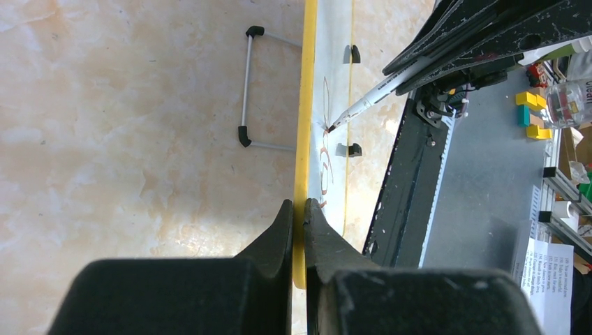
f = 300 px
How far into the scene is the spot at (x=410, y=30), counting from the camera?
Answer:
approximately 56 cm
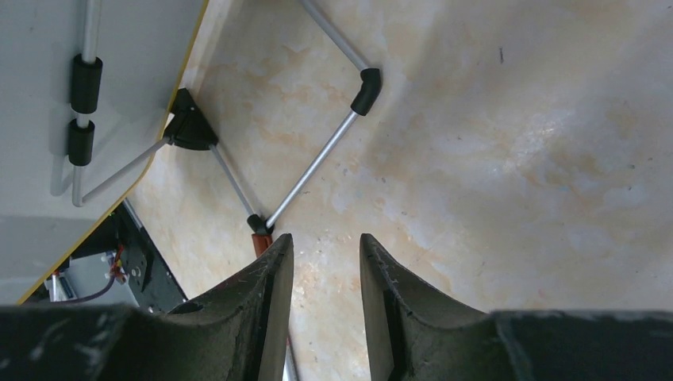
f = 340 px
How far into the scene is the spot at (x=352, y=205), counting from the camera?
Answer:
approximately 22 cm
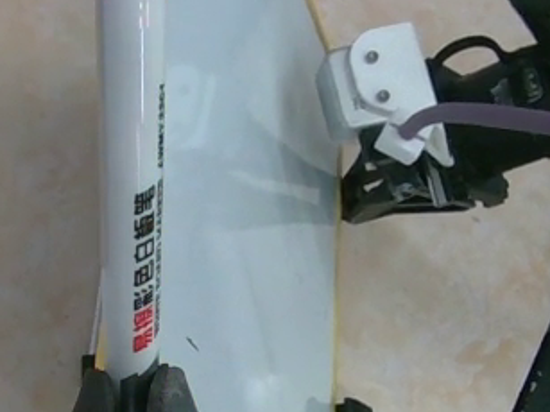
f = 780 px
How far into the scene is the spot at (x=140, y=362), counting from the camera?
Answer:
approximately 13 cm
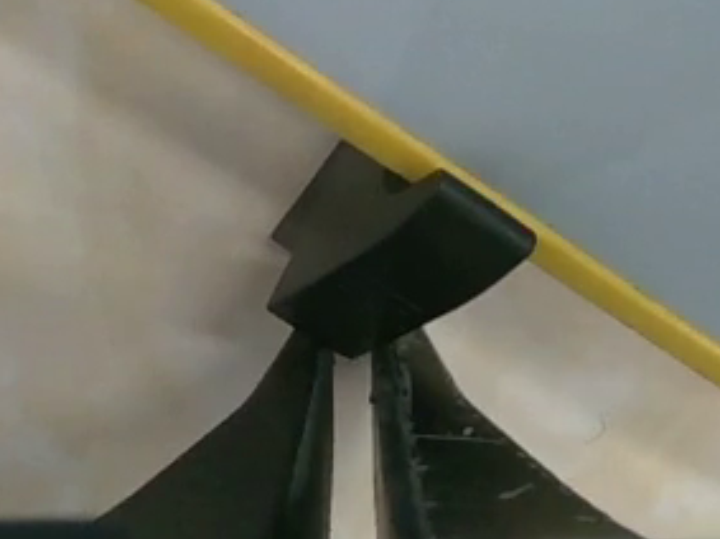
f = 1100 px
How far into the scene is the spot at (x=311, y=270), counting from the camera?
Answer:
approximately 13 cm
